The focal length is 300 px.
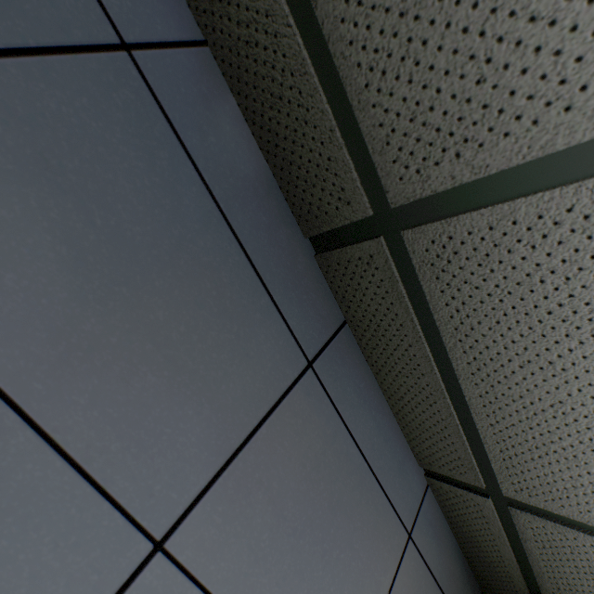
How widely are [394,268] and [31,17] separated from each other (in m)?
0.83

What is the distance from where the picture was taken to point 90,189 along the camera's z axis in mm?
522

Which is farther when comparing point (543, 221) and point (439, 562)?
point (439, 562)

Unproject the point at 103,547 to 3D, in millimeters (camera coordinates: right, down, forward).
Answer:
(-318, 411, 489)

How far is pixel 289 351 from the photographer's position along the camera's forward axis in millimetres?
786

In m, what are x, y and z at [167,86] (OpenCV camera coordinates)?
(-0.28, -0.45, 0.63)

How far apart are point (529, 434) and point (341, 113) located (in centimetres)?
91

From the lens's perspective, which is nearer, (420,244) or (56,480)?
(56,480)

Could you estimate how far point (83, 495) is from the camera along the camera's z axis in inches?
18.8

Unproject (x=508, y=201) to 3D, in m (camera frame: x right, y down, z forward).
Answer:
(0.37, -0.17, 0.52)

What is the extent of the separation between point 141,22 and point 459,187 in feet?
2.37

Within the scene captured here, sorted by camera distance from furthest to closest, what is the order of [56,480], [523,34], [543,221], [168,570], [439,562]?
[439,562] > [168,570] > [543,221] > [56,480] > [523,34]

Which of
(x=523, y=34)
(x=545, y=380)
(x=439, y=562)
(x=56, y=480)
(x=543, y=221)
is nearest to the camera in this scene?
(x=523, y=34)

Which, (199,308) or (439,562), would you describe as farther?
(439,562)

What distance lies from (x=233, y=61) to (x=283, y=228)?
40 centimetres

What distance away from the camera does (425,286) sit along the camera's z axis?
71 cm

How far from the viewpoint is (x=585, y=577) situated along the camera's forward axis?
0.94 meters

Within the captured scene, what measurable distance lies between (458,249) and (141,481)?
0.75 meters

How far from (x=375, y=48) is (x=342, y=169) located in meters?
0.22

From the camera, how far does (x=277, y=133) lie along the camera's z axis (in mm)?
726

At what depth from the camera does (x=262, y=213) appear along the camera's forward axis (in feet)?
2.52

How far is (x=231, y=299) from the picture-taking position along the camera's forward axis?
2.25 ft

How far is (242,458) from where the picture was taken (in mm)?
669
